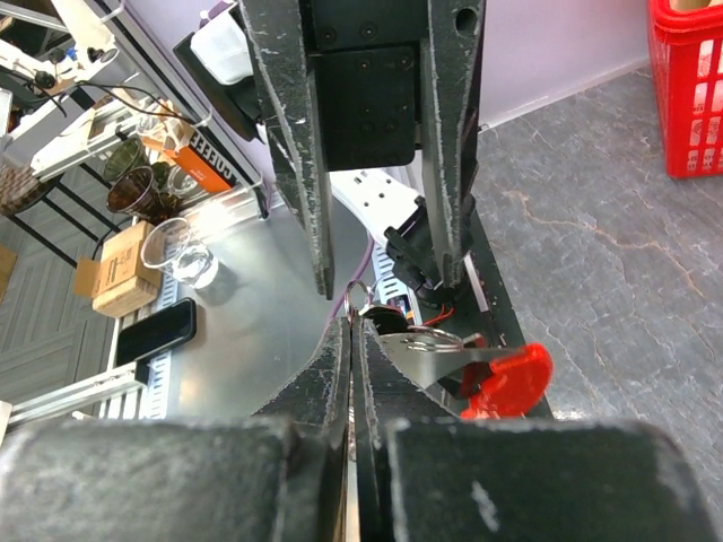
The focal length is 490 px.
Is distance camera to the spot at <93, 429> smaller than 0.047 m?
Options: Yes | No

Yes

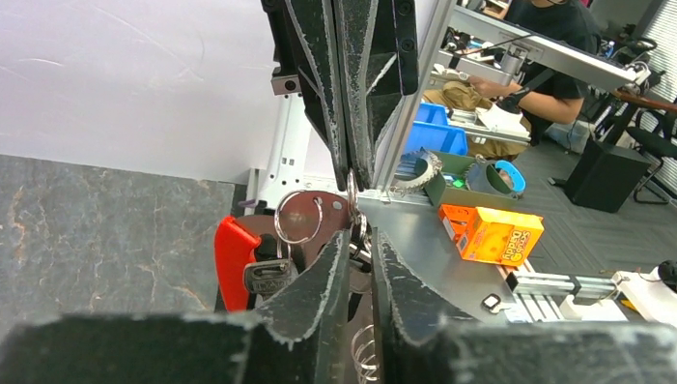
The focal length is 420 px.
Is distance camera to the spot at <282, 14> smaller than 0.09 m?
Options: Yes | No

No

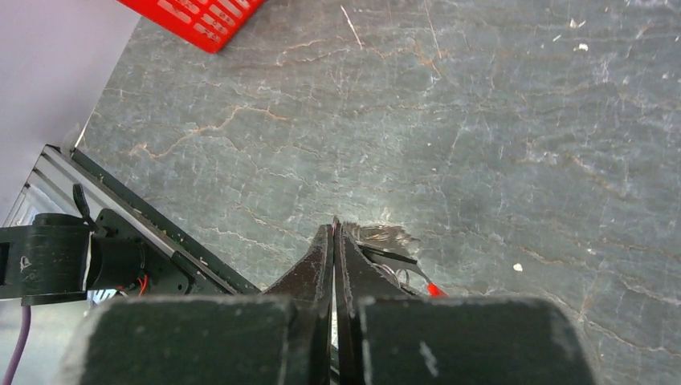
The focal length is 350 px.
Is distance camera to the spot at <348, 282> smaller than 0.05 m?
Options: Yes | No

No

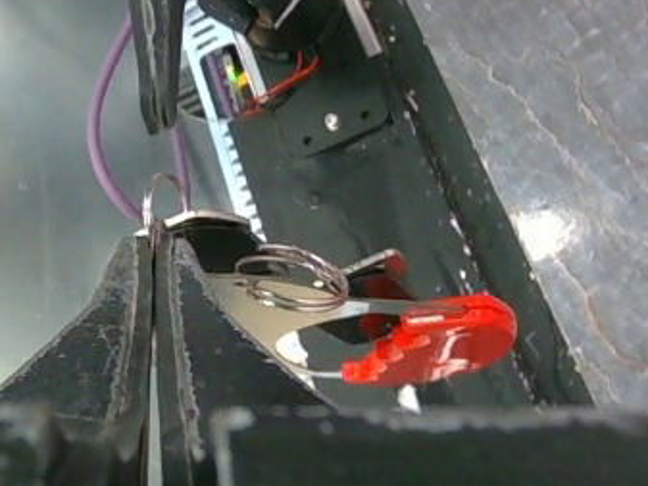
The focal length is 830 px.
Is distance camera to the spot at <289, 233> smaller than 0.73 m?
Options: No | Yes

Yes

